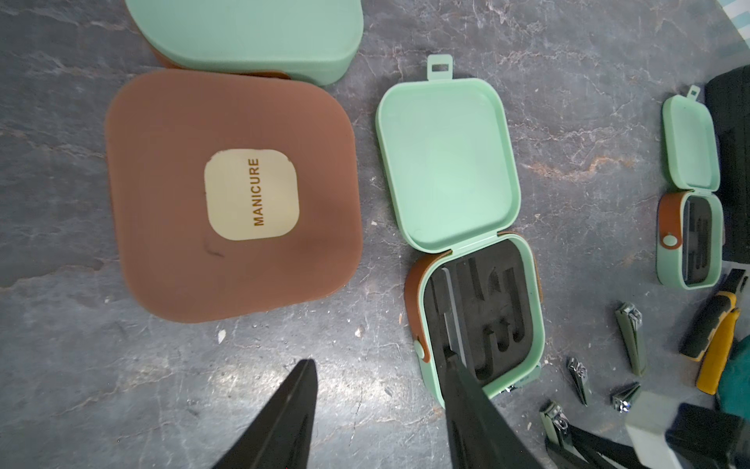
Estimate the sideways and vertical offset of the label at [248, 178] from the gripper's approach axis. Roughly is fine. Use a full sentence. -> To line the gripper up with the label at [248, 178] in its own frame, it should move 6cm to the left and 5cm up.
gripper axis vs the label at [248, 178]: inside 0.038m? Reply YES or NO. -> NO
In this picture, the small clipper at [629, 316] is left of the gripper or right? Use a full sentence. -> Aligning the TCP with the small clipper at [629, 316] requires a shift to the right.
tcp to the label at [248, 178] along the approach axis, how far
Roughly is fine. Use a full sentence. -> In the gripper's forward direction, the gap from the tips to the label at [248, 178] measures 6cm.
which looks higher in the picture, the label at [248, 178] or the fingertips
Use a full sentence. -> In the picture, the label at [248, 178] appears higher than the fingertips.
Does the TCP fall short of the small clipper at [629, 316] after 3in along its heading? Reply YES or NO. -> YES
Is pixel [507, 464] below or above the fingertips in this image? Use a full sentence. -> In the image, pixel [507, 464] is below the fingertips.
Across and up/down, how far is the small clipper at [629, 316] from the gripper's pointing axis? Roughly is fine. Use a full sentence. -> Aligning the claw with the small clipper at [629, 316] in gripper coordinates takes 26cm to the right and 11cm down.
